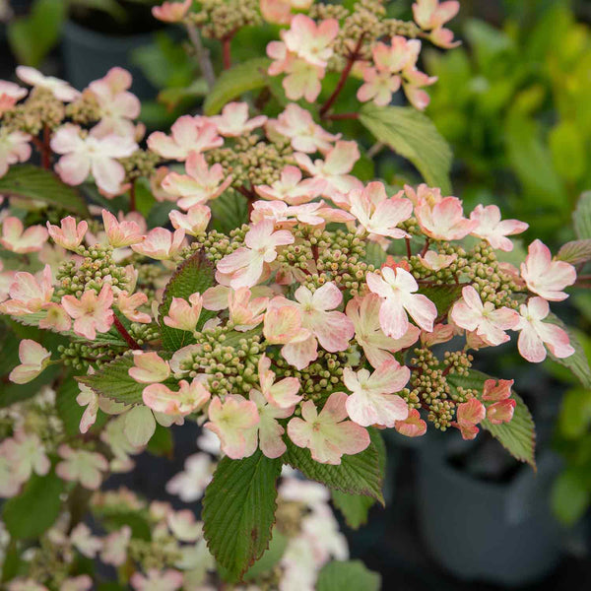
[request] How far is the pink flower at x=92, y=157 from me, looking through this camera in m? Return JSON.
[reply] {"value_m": 0.664}
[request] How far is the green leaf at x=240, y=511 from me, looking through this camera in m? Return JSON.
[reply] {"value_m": 0.566}
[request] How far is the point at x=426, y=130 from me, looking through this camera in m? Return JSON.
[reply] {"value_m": 0.702}
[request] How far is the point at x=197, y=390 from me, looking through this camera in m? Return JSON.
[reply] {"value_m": 0.512}
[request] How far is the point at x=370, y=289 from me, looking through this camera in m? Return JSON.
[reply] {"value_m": 0.535}
